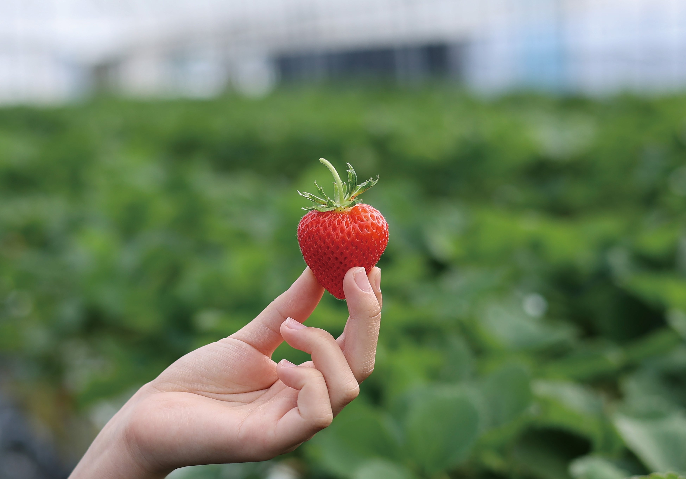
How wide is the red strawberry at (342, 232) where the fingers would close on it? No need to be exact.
36 mm

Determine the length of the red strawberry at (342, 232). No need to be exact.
52 mm

